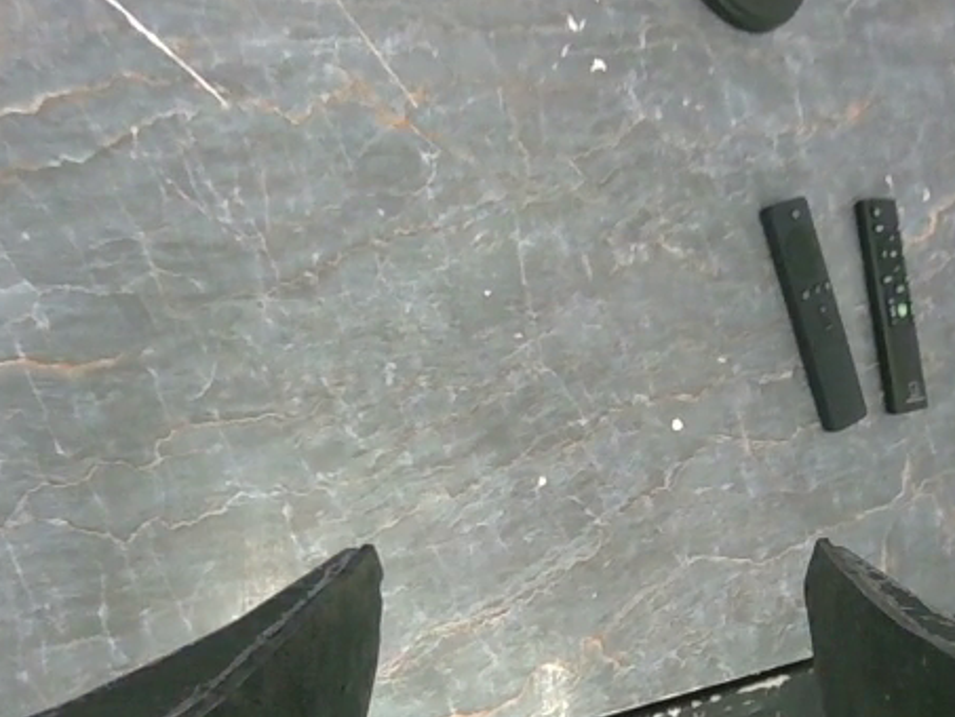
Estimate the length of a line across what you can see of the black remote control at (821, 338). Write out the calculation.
Actual span ≈ 15.0 cm
Edge pixels: (782, 204), (847, 426)
Apparent span = sqrt((847 - 782)^2 + (426 - 204)^2) = 231 px
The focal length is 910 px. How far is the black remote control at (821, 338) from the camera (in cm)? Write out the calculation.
Depth = focal length * actual span / apparent span = 910 * 15.0 / 231 = 59.1 cm
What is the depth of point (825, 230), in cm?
61.4
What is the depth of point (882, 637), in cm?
11.4
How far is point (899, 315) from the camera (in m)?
0.637
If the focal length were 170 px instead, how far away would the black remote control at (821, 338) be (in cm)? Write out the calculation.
Depth = focal length * actual span / apparent span = 170 * 15.0 / 231 = 11.0 cm
